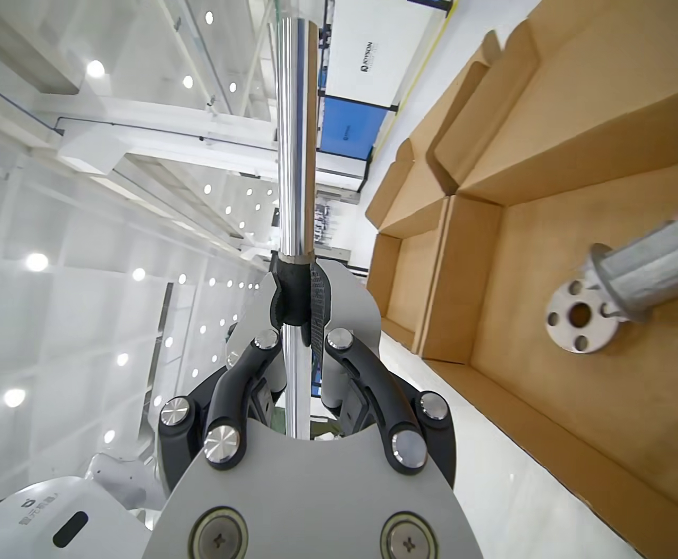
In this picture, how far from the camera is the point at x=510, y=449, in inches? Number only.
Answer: 9.2
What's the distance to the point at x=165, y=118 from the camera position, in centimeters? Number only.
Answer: 292.4
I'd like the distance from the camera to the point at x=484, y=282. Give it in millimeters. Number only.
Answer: 314
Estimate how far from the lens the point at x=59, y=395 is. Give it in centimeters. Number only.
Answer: 298.0
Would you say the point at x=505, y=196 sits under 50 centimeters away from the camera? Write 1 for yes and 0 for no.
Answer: 1
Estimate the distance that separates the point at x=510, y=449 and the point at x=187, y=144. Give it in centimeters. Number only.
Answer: 387.1
